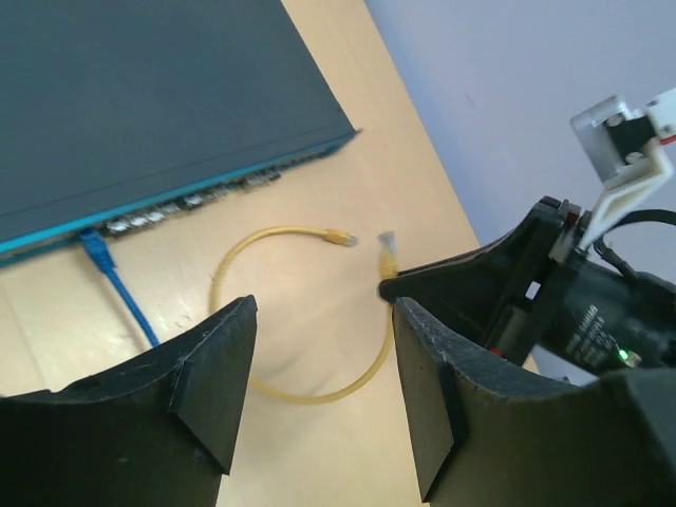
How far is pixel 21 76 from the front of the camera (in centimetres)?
27.1

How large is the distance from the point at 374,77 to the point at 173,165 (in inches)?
16.34

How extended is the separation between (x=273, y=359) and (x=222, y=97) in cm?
24.1

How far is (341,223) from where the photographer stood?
48.2cm

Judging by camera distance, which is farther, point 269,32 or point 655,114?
point 269,32

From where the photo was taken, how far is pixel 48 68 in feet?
0.931

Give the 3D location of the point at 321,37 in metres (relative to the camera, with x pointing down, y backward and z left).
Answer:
(-0.312, -0.578, 0.027)

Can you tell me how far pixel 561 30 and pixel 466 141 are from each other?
19.1 cm

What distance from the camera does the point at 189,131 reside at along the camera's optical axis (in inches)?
13.42

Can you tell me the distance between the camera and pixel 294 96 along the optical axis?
0.436 meters

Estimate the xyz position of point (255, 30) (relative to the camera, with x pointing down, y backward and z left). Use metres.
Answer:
(-0.241, -0.430, 0.090)

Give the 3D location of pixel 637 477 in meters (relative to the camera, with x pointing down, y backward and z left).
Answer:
(0.018, -0.034, -0.024)

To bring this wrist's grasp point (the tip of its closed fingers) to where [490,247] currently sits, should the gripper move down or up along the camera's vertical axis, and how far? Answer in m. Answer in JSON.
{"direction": "up", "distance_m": 0.023}

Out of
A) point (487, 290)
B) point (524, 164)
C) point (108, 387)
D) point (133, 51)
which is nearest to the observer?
point (108, 387)

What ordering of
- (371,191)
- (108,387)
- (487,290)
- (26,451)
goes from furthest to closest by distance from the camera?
(371,191), (487,290), (108,387), (26,451)

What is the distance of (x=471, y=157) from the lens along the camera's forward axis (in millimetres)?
672

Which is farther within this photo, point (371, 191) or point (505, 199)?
point (505, 199)

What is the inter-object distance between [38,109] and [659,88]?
0.640 metres

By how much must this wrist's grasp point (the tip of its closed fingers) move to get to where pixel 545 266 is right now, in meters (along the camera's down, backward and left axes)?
(-0.012, -0.065, -0.113)

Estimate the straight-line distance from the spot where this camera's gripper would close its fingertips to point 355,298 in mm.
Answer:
310

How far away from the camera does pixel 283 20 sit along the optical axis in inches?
18.28

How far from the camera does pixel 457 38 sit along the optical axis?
635 mm

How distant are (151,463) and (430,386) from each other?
2.25 inches

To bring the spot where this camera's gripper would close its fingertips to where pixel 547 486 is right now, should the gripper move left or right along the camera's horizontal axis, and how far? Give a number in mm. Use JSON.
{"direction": "right", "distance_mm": 30}

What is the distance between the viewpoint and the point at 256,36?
42.8 cm

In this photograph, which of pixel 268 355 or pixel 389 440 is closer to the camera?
pixel 268 355

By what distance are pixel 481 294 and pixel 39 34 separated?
1.136 feet
